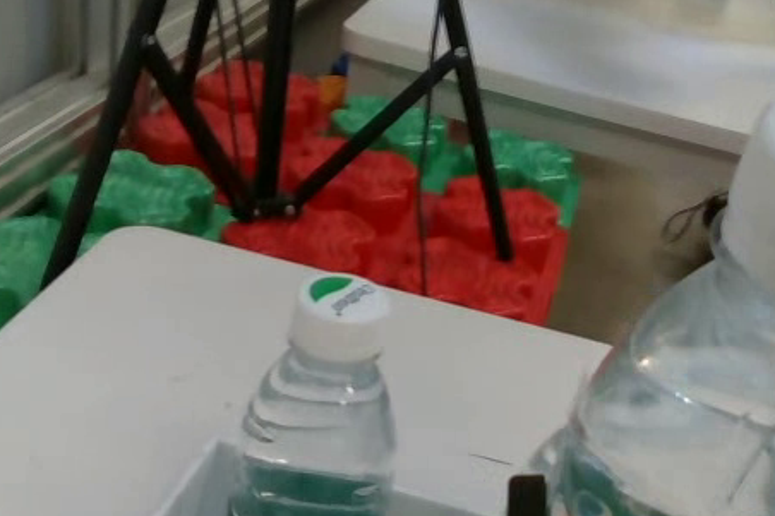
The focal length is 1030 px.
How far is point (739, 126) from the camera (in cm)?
117.8
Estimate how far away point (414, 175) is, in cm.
102.1
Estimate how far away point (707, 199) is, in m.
2.368
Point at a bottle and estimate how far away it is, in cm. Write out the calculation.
Pixel: (307, 508)
Endpoints: (242, 460), (389, 485)
Size in pixels = sqrt((389 - 242)^2 + (485 - 460)^2) = 149 px
Physical size ≈ 5.3 cm
Depth = focal length * physical size / size in pixels = 1030 * 5.3 / 149 = 36.6 cm
